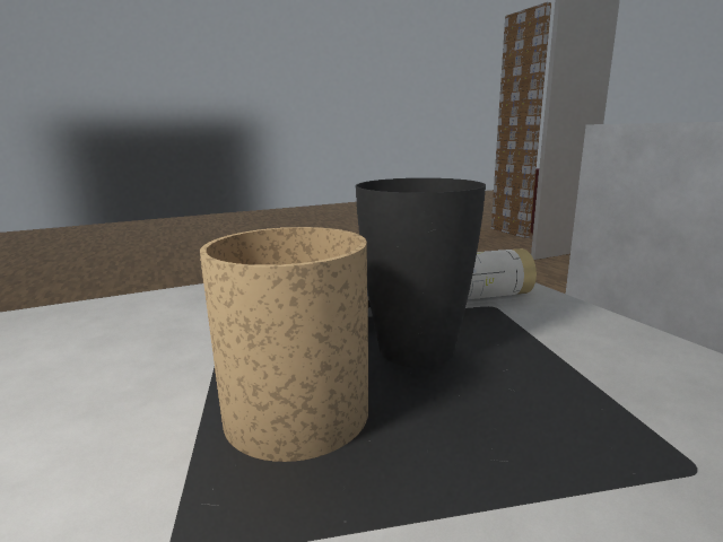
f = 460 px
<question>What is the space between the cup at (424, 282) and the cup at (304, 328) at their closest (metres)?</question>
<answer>0.03m.</answer>
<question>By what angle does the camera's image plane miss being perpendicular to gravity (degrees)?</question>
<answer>73 deg.</answer>
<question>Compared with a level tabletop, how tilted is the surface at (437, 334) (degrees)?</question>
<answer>80 deg.</answer>
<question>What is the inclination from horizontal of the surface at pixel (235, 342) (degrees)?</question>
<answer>90 deg.</answer>
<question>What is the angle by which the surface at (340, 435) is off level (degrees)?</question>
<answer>89 deg.</answer>
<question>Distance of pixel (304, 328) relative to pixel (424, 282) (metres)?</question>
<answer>0.12m.</answer>
